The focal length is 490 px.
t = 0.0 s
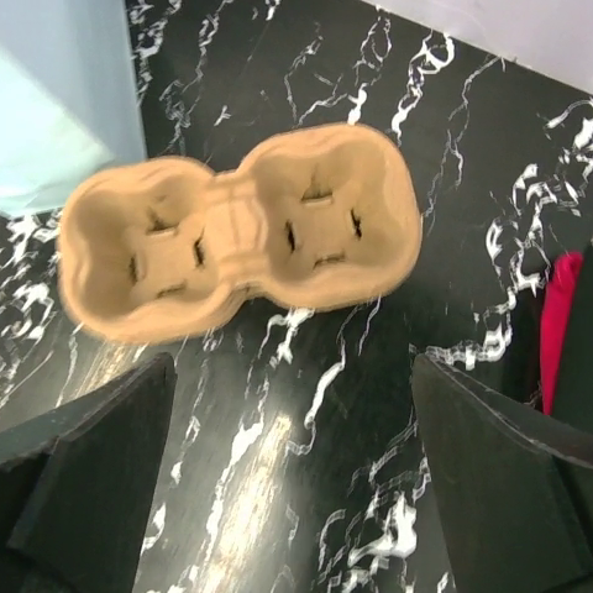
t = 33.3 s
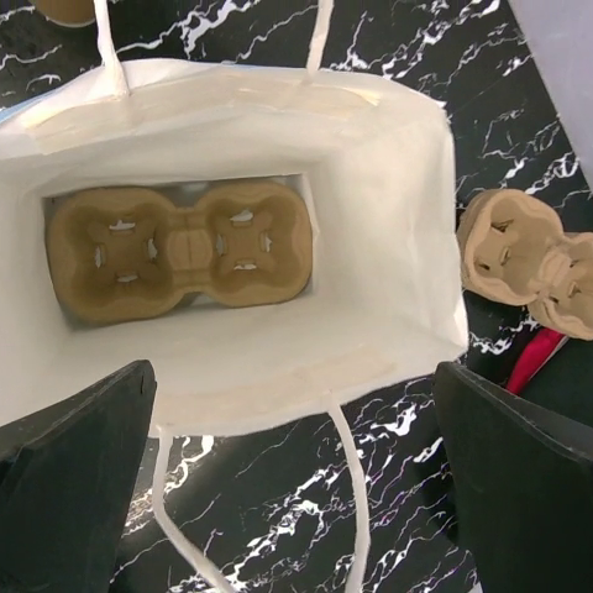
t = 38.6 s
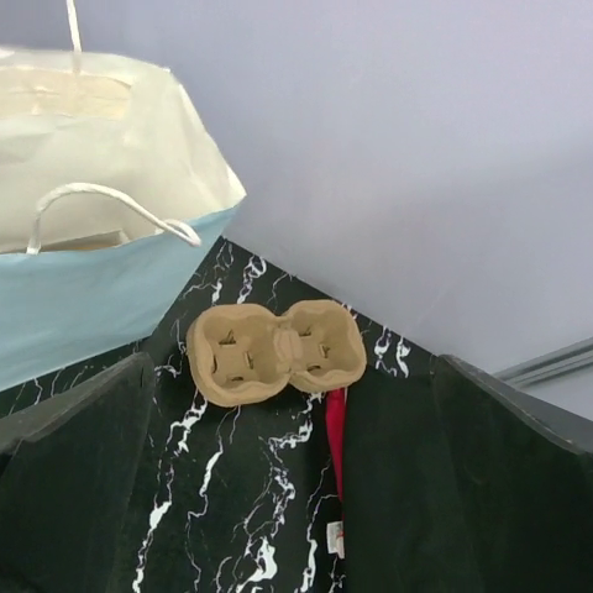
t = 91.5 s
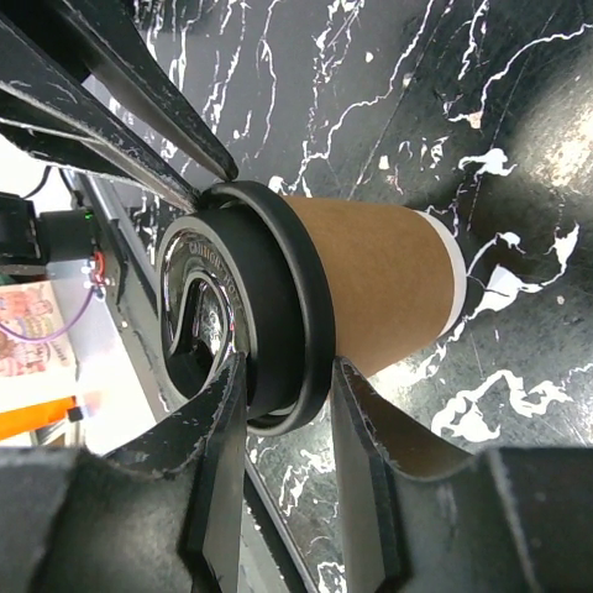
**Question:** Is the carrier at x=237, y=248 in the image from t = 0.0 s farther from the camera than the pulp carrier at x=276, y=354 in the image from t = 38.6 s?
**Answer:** nope

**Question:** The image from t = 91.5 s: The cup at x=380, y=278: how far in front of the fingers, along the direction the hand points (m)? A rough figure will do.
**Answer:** 0.03

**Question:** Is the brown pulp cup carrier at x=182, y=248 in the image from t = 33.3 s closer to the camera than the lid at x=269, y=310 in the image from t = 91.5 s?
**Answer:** nope

